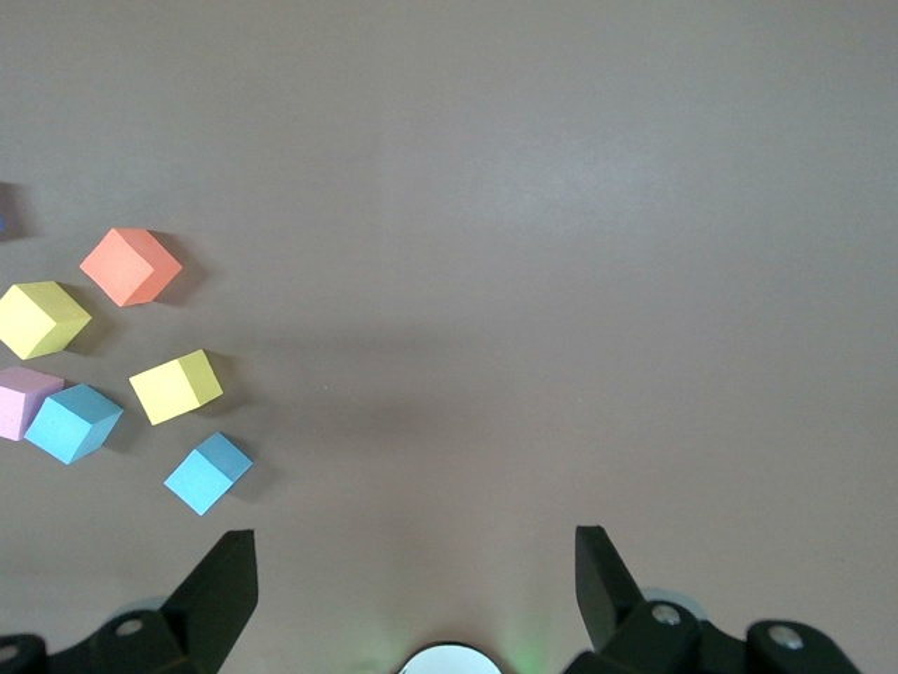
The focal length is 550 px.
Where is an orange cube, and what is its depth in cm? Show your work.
Position in the image: (129, 263)
Endpoints: (105, 292), (156, 240)
Span in pixels = sqrt((156 - 105)^2 + (292 - 240)^2) = 73 px
True span ≈ 7.9 cm
Distance = focal length * true span / span in pixels = 550 * 7.9 / 73 = 59.5 cm
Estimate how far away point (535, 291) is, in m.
0.630
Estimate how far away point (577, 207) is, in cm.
61.1
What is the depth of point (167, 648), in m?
0.097
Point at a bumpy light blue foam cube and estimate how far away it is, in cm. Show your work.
Position in the image: (216, 464)
Endpoints: (190, 454), (226, 490)
Span in pixels = sqrt((226 - 190)^2 + (490 - 454)^2) = 51 px
True span ≈ 6.0 cm
Distance = focal length * true span / span in pixels = 550 * 6.0 / 51 = 64.7 cm
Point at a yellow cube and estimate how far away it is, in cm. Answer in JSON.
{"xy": [42, 319], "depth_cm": 59.7}
